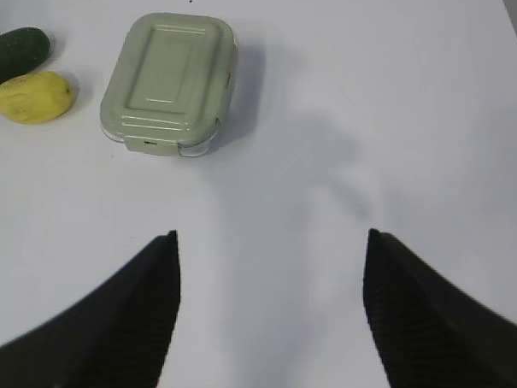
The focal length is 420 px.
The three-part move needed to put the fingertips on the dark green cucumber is 24.3cm left, 1.3cm up and 34.8cm forward.
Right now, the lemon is 36.0cm from the gripper tips.
